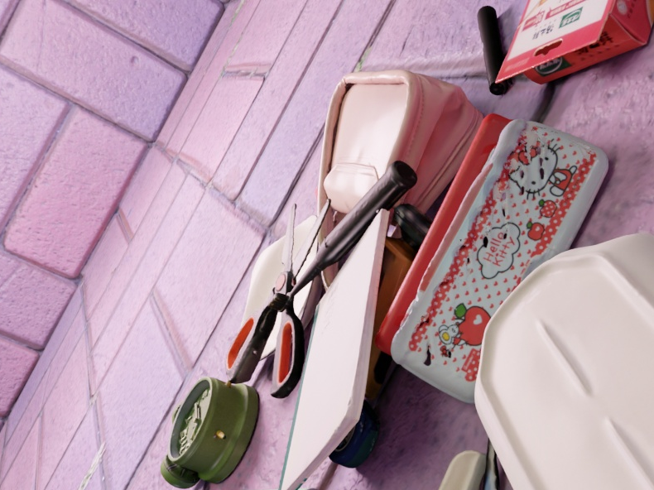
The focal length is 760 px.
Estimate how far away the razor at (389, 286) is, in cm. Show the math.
Edge pixels: (416, 208), (366, 399)
Real size across the view ≈ 16.8 cm
Size in pixels = √((416 - 366)² + (399 - 208)²) = 197 px
Depth = focal length · real size / size in pixels = 760 · 16.8 / 197 = 64.8 cm
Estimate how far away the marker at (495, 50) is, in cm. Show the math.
Edge pixels: (487, 5), (502, 94)
Real size across the view ≈ 8.7 cm
Size in pixels = √((502 - 487)² + (94 - 5)²) = 90 px
Depth = focal length · real size / size in pixels = 760 · 8.7 / 90 = 73.5 cm
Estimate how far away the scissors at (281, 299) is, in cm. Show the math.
Edge pixels: (325, 203), (289, 392)
Real size across the view ≈ 19.8 cm
Size in pixels = √((325 - 289)² + (392 - 203)²) = 192 px
Depth = focal length · real size / size in pixels = 760 · 19.8 / 192 = 78.4 cm
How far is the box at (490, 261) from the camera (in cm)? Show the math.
Edge pixels: (554, 129), (427, 383)
Real size across the view ≈ 21.2 cm
Size in pixels = √((554 - 427)² + (383 - 129)²) = 284 px
Depth = focal length · real size / size in pixels = 760 · 21.2 / 284 = 56.7 cm
